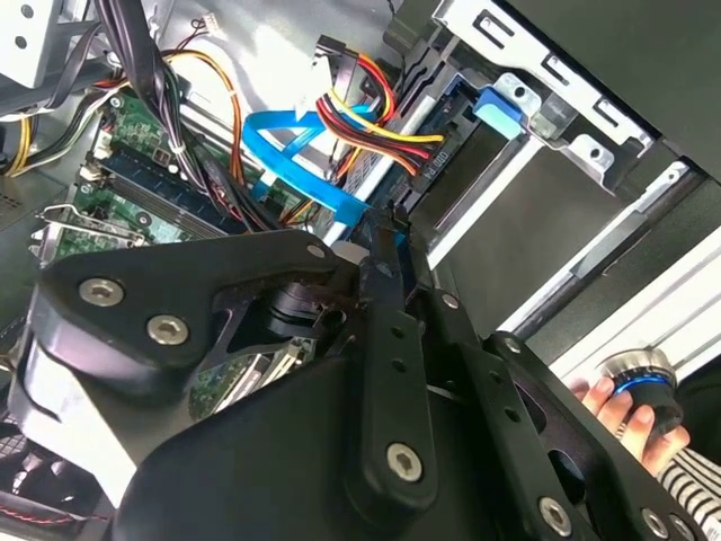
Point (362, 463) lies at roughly 0.06 meters from the camera.
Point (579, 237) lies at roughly 0.19 meters from the camera.
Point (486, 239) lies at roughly 0.28 meters from the camera.
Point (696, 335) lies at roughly 0.40 meters from the camera.
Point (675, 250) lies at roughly 0.16 meters from the camera.
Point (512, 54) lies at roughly 0.13 meters from the camera.
